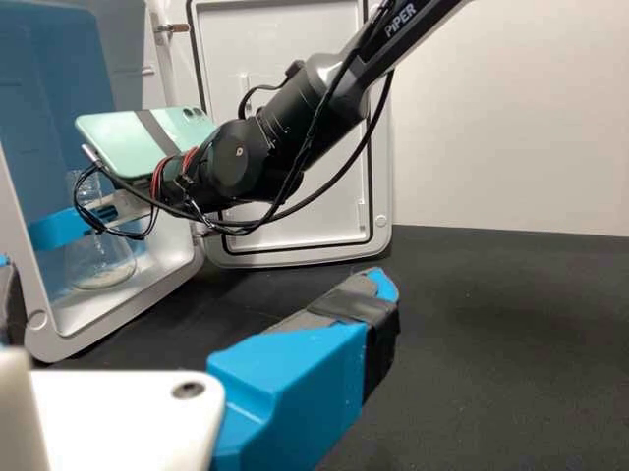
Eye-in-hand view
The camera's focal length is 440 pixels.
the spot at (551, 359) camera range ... 16 in.
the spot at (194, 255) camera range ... 24 in.
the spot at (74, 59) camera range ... 23 in.
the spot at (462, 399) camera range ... 14 in.
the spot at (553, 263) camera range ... 23 in.
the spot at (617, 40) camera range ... 23 in.
